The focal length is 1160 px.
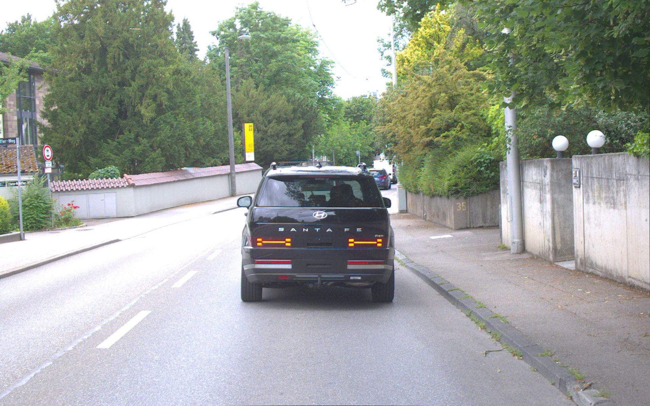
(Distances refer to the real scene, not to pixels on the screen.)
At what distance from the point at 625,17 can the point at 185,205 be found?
168ft

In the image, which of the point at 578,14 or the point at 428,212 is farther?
the point at 428,212

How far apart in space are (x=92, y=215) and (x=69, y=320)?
37.5 meters

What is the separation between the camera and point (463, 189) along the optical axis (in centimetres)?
2886

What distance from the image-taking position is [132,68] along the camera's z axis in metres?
59.3

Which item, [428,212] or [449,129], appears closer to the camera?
[449,129]

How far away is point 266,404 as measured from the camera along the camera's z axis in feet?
27.1

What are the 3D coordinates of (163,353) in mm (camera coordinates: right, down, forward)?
(-1482, 1429, 10760)

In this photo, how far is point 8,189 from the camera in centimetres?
4350

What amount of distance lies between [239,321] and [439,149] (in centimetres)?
1931

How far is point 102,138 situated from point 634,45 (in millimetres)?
53072

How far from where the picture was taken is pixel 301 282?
43.3 ft

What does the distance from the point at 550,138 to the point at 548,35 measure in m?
9.86

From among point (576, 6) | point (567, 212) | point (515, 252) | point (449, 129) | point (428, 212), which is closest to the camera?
point (576, 6)

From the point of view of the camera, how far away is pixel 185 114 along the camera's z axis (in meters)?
61.1

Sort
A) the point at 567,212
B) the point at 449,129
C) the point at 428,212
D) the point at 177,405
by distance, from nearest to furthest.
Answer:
the point at 177,405, the point at 567,212, the point at 449,129, the point at 428,212

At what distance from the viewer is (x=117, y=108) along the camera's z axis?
194ft

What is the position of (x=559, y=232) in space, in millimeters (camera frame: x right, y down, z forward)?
(3639, 517, 17846)

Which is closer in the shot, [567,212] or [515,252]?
[567,212]

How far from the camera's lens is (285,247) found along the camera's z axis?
13.2 m

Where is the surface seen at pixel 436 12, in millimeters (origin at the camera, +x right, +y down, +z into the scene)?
(2186, -3582, 22391)

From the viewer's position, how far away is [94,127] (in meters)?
59.2

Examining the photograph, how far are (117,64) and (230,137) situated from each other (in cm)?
1524
